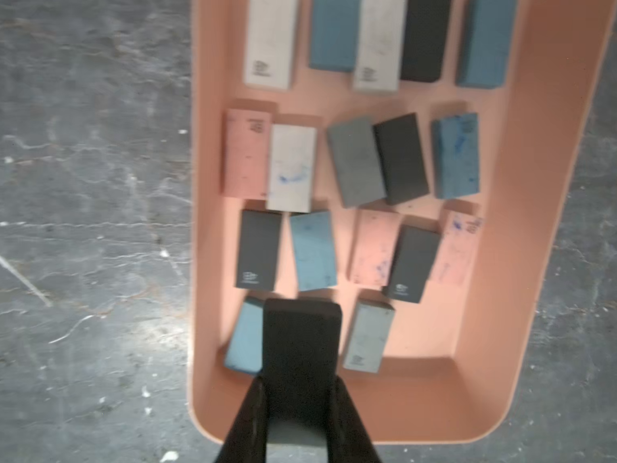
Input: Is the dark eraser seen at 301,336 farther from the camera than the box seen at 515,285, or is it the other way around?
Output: the box
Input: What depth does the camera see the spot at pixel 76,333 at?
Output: 16.8 cm
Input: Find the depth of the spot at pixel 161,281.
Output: 17.0 cm
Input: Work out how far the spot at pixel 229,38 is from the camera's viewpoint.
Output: 14.6 cm
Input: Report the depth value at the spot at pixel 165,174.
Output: 16.0 cm
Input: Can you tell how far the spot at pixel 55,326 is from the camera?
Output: 16.5 cm
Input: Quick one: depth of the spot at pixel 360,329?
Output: 18.2 cm
